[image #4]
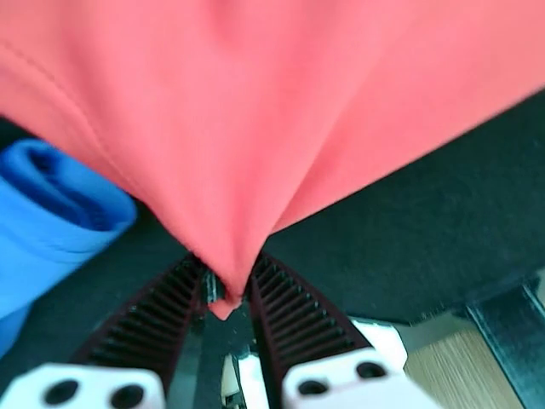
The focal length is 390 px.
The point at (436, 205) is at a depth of 15.9 cm.
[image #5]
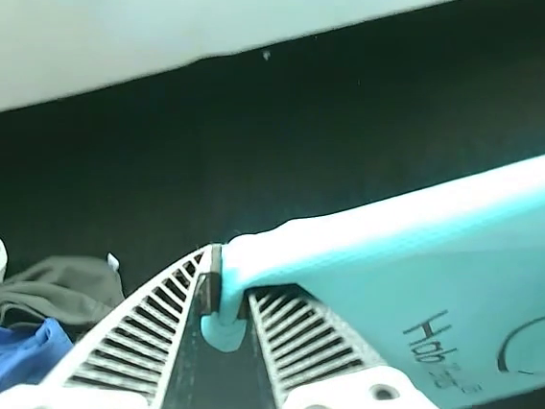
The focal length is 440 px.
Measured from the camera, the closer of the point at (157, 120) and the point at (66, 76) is the point at (66, 76).
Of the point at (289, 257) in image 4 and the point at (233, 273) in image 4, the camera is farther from the point at (289, 257) in image 4.
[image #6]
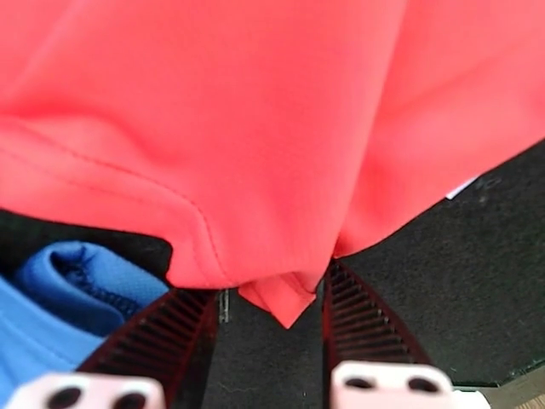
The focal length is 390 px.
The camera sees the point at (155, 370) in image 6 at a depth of 7.9 cm.
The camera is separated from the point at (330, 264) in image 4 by 17.8 cm.
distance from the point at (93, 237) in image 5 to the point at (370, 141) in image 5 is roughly 35.2 cm
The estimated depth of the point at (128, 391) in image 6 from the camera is 6.9 cm.
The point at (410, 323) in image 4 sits 21.6 cm from the camera.
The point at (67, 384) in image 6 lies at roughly 6.9 cm from the camera.
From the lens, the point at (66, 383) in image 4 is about 6.9 cm away.
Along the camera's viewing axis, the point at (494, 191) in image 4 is 15.7 cm out.
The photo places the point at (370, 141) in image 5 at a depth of 51.8 cm.
